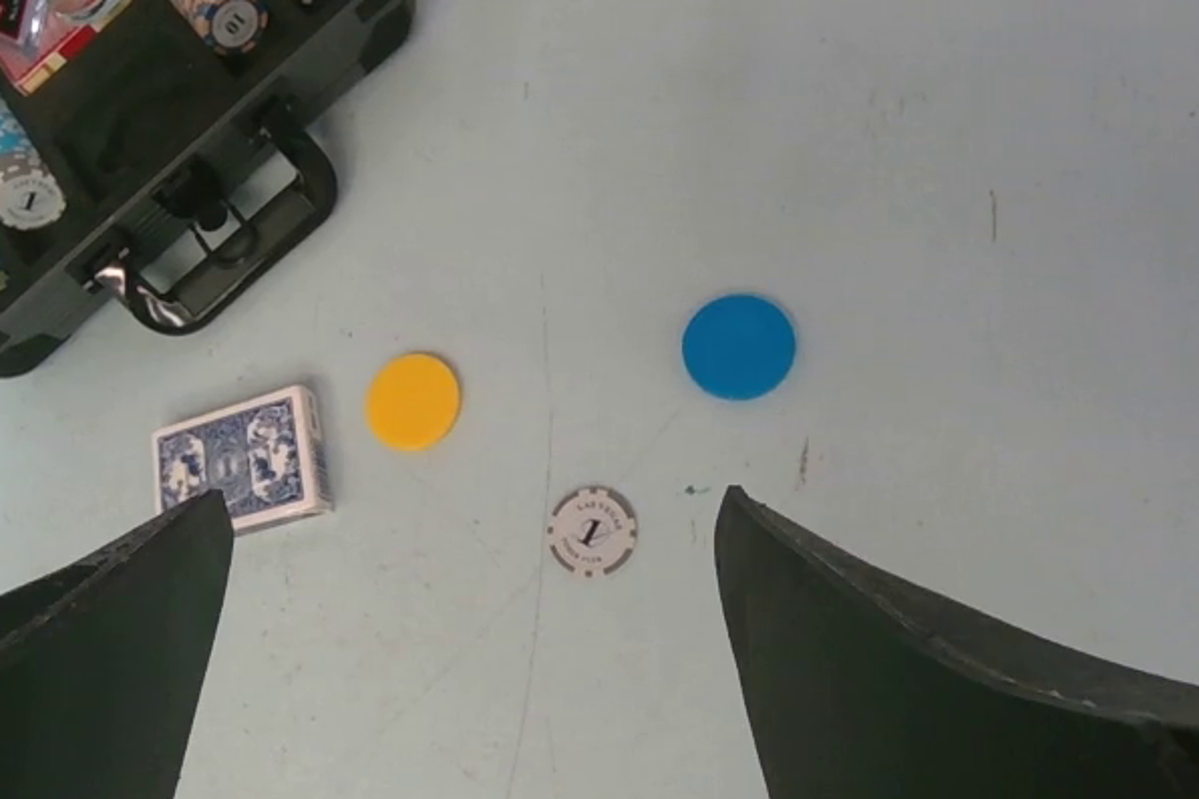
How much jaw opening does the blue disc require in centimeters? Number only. 5.0
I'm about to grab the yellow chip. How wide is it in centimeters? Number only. 4.9
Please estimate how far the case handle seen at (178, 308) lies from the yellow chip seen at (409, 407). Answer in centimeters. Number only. 14.7
